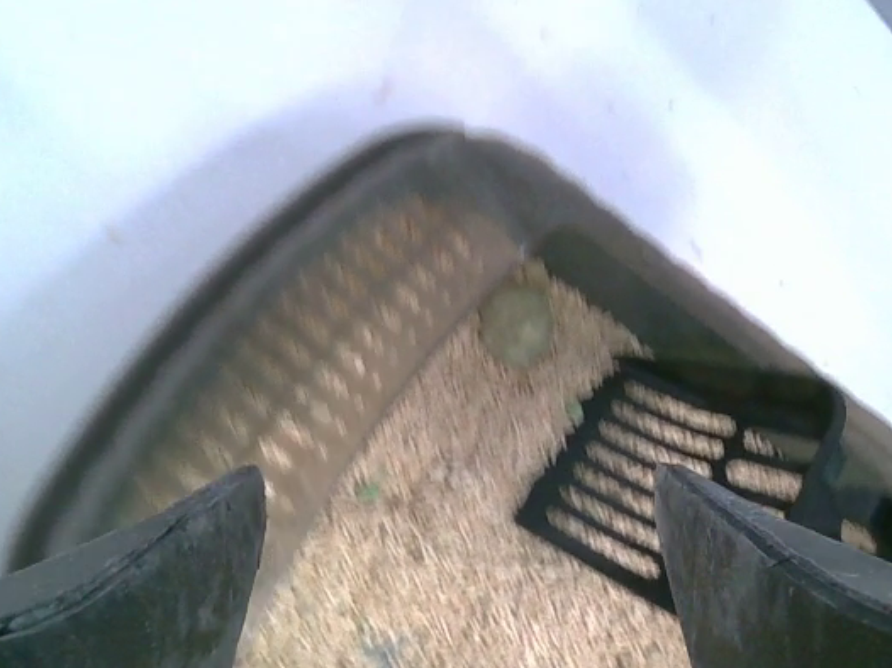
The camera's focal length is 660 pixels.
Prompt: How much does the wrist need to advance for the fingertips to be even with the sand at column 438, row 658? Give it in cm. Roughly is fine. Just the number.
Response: 1

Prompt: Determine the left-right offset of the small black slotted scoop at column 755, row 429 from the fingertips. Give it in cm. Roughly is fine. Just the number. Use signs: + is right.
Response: +12

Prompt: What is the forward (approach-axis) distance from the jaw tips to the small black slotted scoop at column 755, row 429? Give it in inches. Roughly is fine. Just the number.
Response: 3

